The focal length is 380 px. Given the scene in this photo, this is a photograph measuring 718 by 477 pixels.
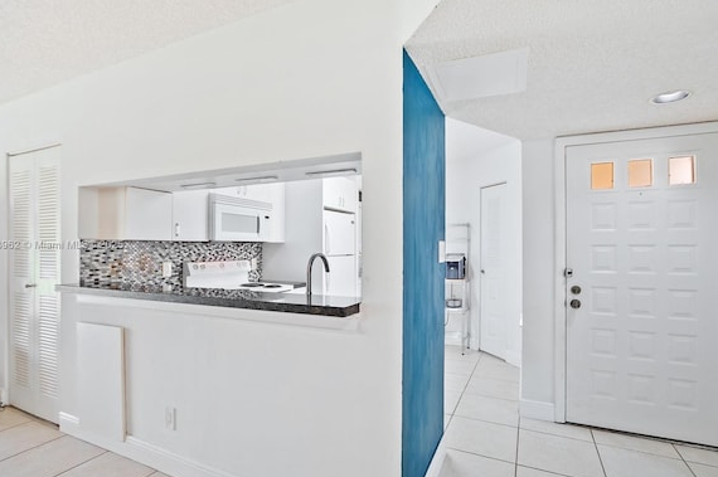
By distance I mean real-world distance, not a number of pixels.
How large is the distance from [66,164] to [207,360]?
1.93 metres

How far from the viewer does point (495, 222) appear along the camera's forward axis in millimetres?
4779

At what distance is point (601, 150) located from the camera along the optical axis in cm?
285

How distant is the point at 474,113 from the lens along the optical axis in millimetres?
2556

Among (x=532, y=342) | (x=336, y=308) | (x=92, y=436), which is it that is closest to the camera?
(x=336, y=308)

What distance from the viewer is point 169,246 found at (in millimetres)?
3302

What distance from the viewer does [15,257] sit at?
3227 millimetres

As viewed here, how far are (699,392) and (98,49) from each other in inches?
179

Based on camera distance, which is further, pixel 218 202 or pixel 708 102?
pixel 218 202

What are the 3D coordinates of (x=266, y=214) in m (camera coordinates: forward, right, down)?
(3.98, -0.97, -0.25)

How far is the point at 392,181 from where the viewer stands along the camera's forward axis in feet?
5.33

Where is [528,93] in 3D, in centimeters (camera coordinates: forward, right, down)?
(222, 100, -86)

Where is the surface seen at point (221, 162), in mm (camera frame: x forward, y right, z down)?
(2112, -766, -420)

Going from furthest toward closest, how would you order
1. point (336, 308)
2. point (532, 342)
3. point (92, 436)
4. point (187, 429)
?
point (532, 342)
point (92, 436)
point (187, 429)
point (336, 308)

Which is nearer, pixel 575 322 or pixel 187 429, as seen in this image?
pixel 187 429

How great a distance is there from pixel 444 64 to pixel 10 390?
427 cm

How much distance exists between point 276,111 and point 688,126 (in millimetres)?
2810

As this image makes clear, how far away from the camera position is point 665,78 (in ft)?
6.44

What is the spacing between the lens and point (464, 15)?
1507mm

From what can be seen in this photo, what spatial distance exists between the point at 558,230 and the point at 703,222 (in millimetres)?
888

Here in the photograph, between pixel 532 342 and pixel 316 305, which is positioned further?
pixel 532 342

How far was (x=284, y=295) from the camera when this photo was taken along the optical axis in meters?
2.12

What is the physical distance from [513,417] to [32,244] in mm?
4152
